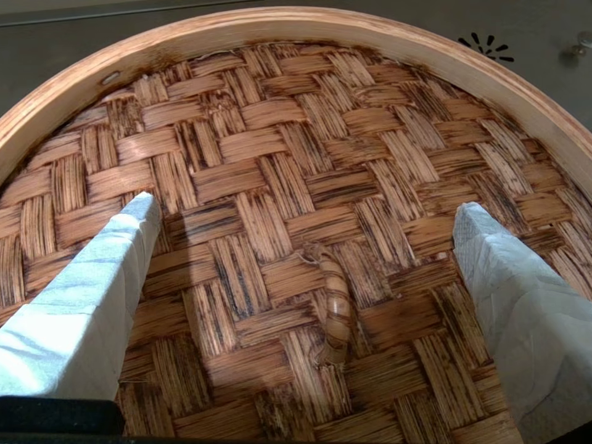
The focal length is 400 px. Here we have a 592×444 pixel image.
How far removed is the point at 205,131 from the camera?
0.164m

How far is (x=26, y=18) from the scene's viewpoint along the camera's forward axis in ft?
1.727

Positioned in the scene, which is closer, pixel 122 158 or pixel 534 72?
pixel 122 158

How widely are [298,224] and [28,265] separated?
97 millimetres

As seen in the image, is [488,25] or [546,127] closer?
[546,127]

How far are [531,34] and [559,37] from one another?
0.036 meters

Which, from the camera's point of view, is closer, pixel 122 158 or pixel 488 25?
pixel 122 158

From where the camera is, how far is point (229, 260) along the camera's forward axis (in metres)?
0.135

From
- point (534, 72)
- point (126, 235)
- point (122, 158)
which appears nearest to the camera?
point (126, 235)

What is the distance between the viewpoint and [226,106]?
0.171 meters

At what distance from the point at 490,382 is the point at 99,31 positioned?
0.606 m

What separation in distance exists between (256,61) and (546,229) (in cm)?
14.2

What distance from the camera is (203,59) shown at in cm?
18.9

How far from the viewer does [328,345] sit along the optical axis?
125 mm

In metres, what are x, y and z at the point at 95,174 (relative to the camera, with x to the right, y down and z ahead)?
(-0.079, -0.019, 0.152)

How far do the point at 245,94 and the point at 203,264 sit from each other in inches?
3.26

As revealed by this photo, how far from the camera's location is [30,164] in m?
0.156

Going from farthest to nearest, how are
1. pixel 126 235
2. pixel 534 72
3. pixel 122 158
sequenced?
1. pixel 534 72
2. pixel 122 158
3. pixel 126 235

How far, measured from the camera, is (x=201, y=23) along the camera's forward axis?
0.191m

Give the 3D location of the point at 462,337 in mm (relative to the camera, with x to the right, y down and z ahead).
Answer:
(54, 37, 131)

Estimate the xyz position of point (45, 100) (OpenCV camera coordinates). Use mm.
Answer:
(-104, -51, 161)

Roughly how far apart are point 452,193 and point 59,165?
156 millimetres

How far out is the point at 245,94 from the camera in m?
0.176
